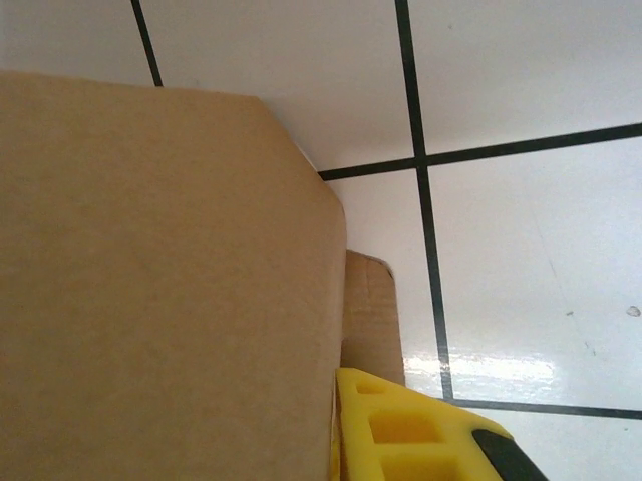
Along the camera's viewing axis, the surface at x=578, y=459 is fifteen centimetres out.
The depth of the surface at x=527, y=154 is thirteen centimetres.
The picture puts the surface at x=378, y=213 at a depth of fifteen centimetres.
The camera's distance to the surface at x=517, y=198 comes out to thirteen centimetres.
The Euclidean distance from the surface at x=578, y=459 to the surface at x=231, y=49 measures twenty-one centimetres.
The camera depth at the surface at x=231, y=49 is fifteen centimetres.
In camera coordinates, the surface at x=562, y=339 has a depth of fourteen centimetres.
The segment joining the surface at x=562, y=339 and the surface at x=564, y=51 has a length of nine centimetres.
